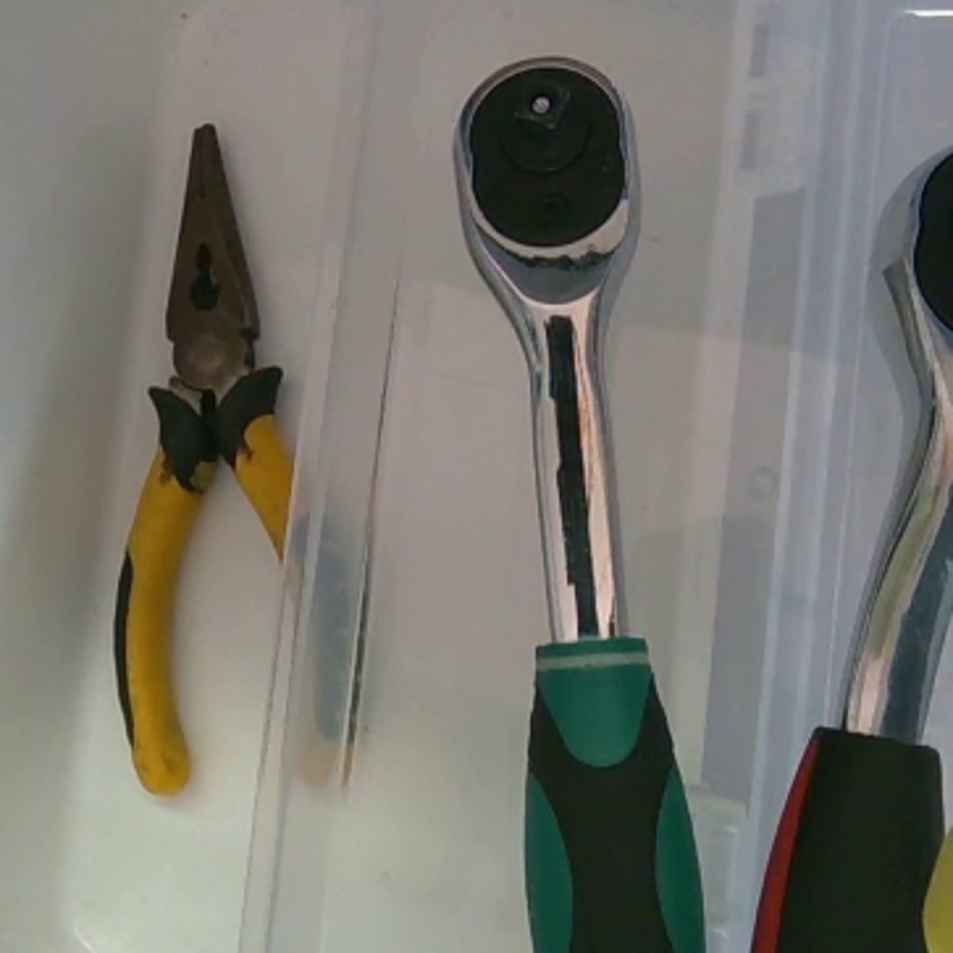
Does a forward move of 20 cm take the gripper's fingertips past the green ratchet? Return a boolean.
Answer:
true
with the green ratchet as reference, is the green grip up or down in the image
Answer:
down
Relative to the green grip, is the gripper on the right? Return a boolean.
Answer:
false
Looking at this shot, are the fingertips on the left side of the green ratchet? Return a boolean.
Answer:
true
